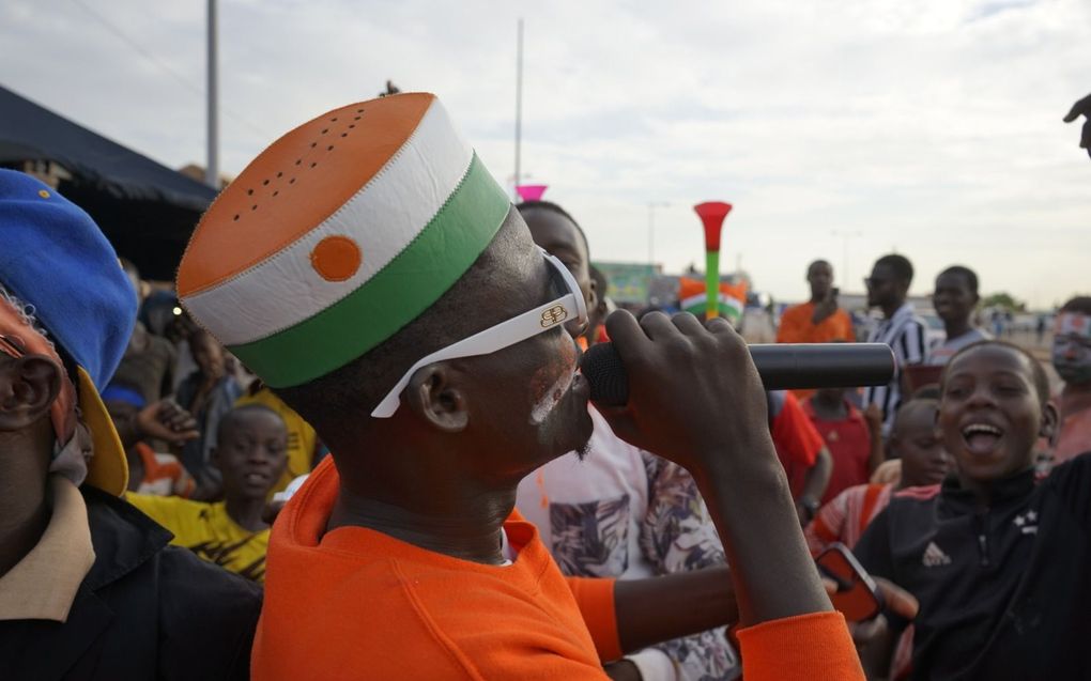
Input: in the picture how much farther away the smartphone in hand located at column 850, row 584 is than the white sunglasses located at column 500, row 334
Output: About 27.2 centimeters further away.
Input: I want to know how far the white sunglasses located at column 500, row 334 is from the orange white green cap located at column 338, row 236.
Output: approx 11.9 centimeters
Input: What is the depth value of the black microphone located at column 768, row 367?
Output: It's 86.3 centimeters away.
